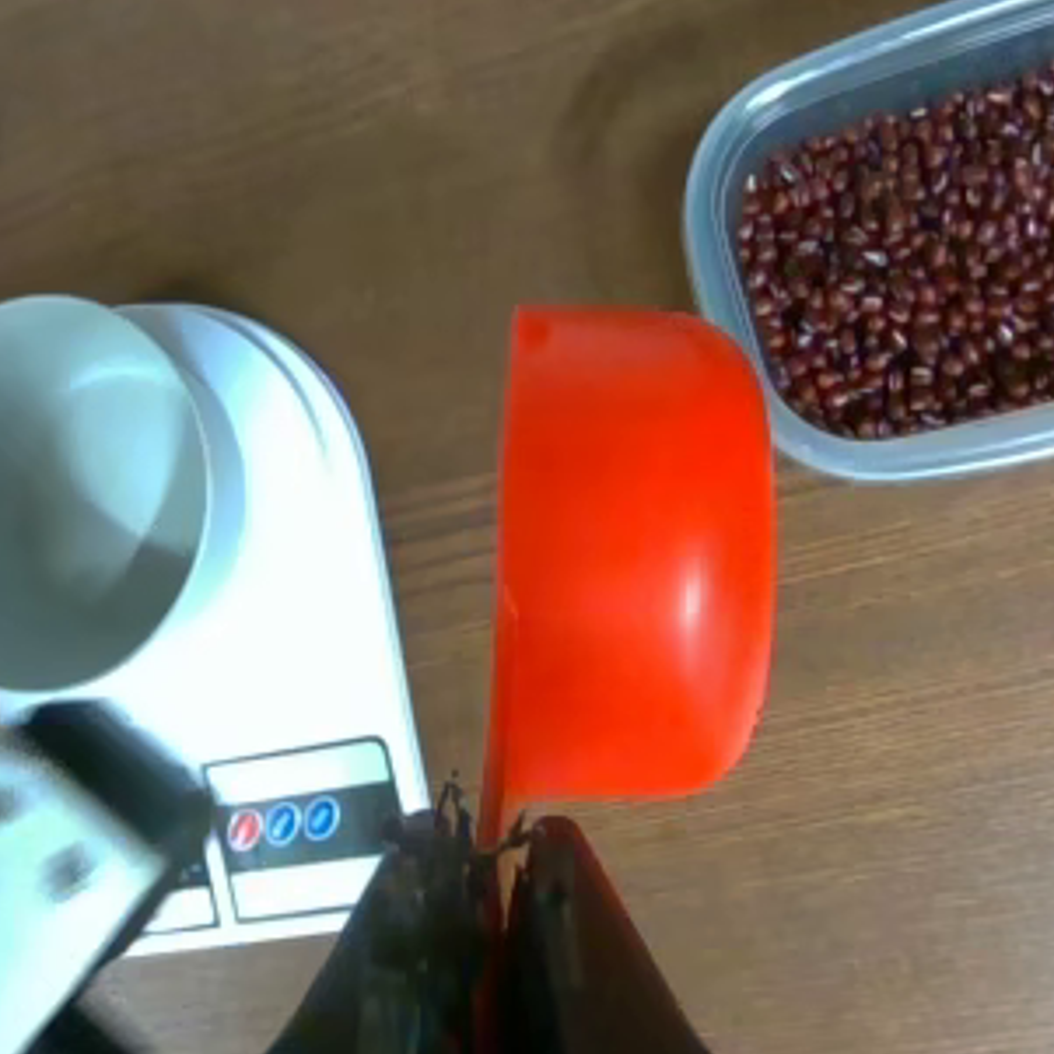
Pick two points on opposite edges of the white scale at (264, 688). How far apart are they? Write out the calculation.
Physical size ≈ 21.6 cm
Opposite edges: (187, 304), (290, 937)
Size in the image = √((290 - 187)² + (937 - 304)²) = 641 px
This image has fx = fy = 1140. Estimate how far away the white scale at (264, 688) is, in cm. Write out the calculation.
Distance from the camera = focal length × physical size / size in the image = 1140 × 21.6 / 641 = 38.4 cm
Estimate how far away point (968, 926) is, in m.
0.340
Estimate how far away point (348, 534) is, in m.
0.380
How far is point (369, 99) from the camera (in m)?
0.421
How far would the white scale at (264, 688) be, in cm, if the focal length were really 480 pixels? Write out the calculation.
Distance from the camera = focal length × physical size / size in the image = 480 × 21.6 / 641 = 16.2 cm
